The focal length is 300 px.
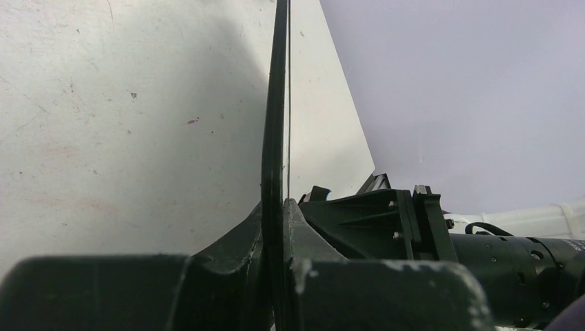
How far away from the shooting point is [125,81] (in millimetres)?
223

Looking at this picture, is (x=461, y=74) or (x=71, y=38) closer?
(x=71, y=38)

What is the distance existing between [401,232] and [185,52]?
0.249 meters

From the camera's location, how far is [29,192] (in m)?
0.160

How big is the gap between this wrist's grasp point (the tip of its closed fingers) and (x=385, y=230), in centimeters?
9.9

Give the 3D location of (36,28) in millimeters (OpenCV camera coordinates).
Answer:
(-156, -86, 181)

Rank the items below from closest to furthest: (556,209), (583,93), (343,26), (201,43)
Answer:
(201,43) < (556,209) < (583,93) < (343,26)

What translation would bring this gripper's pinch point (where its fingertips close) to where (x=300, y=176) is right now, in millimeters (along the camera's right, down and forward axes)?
(18, -7, 266)

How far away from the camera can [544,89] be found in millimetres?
578

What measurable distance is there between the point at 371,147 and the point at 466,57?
0.282 metres

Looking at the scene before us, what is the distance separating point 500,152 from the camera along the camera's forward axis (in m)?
0.641

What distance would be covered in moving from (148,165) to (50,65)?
0.085 m

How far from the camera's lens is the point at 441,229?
191mm

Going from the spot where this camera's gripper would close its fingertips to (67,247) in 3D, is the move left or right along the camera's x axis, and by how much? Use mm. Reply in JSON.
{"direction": "left", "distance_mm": 122}

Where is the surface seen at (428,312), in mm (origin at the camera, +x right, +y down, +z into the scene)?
(14, 14, 30)

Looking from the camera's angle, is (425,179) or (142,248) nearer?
(142,248)

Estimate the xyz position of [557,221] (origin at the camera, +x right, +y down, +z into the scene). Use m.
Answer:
(0.335, 0.066, 0.370)

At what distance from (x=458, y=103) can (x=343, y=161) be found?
309 mm

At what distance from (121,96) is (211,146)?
88 mm

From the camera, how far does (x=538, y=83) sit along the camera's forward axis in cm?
58.0

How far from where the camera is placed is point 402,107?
27.80 inches

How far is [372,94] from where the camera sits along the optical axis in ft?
2.387

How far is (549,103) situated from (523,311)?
59.4cm

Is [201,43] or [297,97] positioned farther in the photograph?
[297,97]

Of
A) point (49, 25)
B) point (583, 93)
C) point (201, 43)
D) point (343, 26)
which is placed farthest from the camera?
point (343, 26)

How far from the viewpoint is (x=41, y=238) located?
0.159 meters

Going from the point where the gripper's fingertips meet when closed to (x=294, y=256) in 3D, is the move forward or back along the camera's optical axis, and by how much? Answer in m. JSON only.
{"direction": "back", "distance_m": 0.072}
